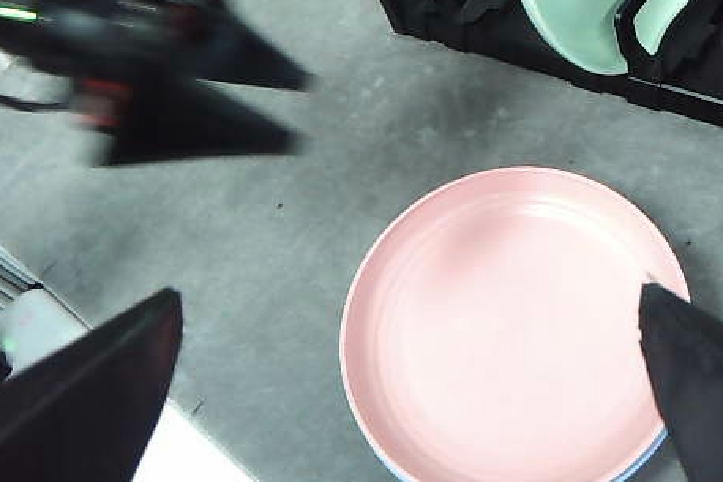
As viewed by the camera, the pink plate at (494, 373) sits, relative to the gripper fingers, on the right.
Gripper direction (vertical, image) to get away from the pink plate at (494, 373): up.
